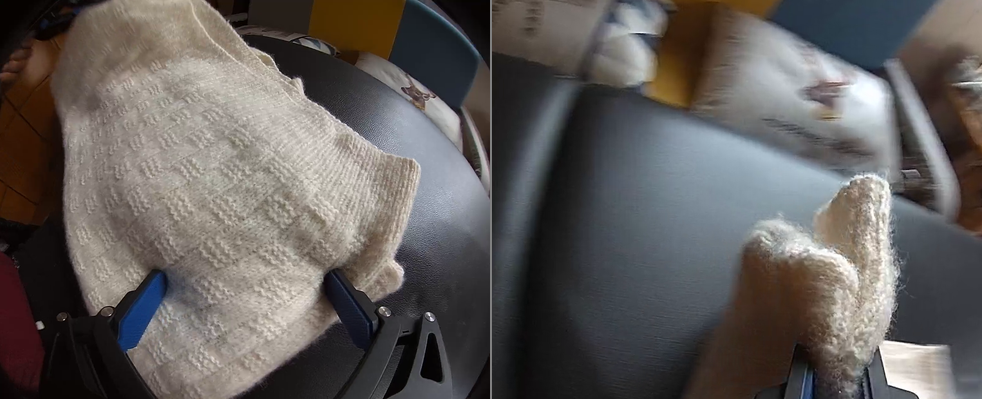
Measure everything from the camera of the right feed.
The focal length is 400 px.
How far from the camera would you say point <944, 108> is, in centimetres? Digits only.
143.8

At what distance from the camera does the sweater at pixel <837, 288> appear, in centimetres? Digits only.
11.3

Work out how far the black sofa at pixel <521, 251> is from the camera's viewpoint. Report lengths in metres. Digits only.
0.279

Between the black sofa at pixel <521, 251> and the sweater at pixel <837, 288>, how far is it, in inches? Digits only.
10.2

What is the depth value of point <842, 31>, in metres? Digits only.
0.932

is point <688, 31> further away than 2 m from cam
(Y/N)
N

